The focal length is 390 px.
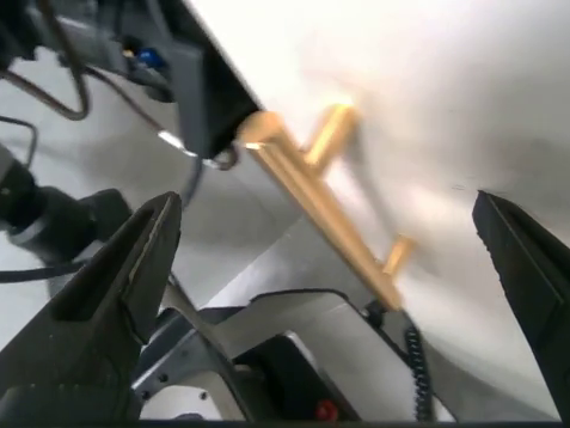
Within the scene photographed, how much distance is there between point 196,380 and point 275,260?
700mm

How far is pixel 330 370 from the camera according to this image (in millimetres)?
576

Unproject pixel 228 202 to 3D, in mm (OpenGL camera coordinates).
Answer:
(-129, 26, -924)

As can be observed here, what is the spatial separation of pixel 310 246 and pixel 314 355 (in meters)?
0.480

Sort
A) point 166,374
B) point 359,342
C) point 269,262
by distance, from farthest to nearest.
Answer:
point 269,262 → point 359,342 → point 166,374

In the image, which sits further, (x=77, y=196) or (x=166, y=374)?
(x=77, y=196)

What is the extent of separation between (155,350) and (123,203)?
0.258m

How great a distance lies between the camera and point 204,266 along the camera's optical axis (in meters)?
0.989

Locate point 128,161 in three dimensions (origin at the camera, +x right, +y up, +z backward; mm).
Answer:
(-288, 96, -738)

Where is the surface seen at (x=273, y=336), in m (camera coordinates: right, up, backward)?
(-0.018, -0.197, -0.633)

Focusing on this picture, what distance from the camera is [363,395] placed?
21.23 inches

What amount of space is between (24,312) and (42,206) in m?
0.384

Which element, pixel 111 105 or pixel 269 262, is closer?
pixel 111 105

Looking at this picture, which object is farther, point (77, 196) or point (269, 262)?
point (269, 262)

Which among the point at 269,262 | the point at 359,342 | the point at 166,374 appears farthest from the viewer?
the point at 269,262

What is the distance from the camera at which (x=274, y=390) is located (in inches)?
23.20

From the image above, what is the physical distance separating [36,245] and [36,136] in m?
0.235

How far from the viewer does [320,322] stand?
24.33 inches

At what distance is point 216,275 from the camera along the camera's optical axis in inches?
40.52

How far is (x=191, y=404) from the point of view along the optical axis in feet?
1.238

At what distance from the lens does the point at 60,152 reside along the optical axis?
665 mm

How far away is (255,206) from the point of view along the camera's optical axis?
3.203 feet

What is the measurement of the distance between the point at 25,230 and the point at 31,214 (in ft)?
0.067
